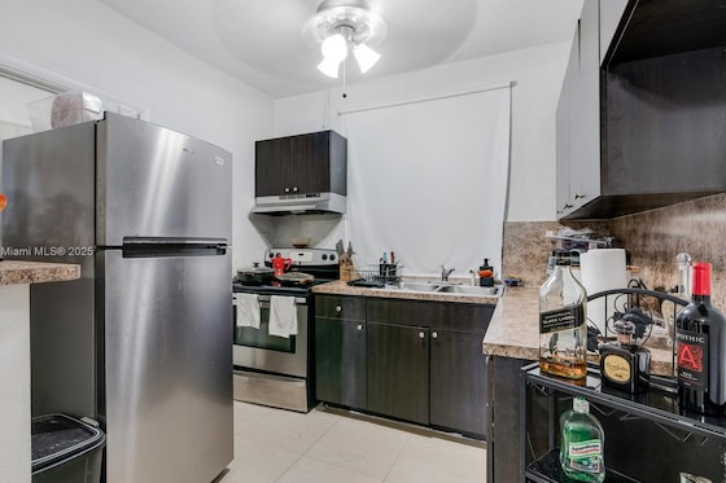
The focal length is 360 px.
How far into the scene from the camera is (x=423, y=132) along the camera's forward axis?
303cm

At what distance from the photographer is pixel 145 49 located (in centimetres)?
237

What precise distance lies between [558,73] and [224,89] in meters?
2.61

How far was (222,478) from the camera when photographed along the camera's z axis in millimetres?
1836

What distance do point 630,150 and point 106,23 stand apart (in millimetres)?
2765

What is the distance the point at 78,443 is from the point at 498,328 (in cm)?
155

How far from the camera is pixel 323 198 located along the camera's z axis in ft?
9.99

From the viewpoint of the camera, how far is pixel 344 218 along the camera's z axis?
3308 millimetres

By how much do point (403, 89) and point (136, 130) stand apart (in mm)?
2294

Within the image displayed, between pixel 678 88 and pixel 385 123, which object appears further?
pixel 385 123

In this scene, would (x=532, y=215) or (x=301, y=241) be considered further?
(x=301, y=241)

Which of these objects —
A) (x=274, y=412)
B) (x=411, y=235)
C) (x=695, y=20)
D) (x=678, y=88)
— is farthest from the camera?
(x=411, y=235)

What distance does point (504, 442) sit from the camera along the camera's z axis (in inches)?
45.6

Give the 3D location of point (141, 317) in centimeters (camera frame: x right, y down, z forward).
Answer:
(-90, 31, 140)

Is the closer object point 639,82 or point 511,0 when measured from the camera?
point 639,82

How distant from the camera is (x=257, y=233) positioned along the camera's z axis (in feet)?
11.2

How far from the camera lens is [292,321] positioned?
2.59m

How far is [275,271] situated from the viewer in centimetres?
289

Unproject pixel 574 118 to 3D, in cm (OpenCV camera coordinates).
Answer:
(95, -55, 170)

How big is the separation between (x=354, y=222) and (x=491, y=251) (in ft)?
3.87

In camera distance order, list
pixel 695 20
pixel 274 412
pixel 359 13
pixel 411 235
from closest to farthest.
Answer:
pixel 695 20
pixel 359 13
pixel 274 412
pixel 411 235

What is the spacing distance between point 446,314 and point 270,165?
6.83 ft

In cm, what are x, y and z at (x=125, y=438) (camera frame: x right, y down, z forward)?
(-93, 77, 132)
